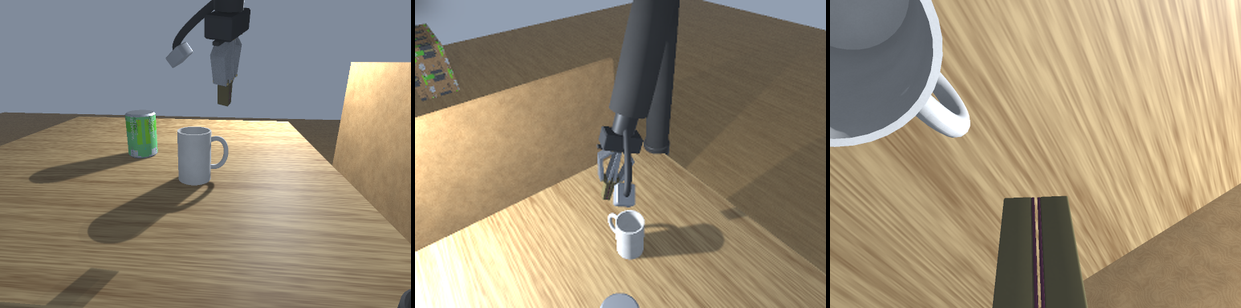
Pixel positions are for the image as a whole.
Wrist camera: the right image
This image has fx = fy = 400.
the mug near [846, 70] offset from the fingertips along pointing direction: 0.095 metres.
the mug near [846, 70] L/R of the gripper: Left.
